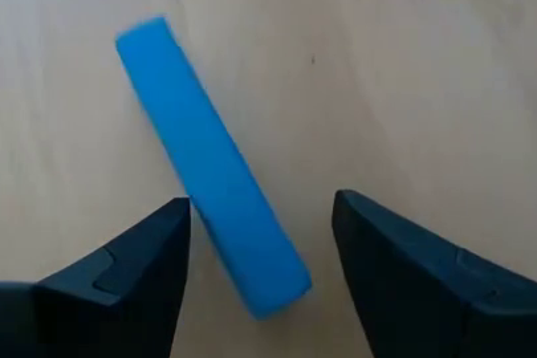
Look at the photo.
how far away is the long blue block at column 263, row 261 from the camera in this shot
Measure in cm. about 9.3 cm
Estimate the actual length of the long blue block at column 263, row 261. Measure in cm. about 7.5 cm
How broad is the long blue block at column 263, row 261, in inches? about 0.6 in
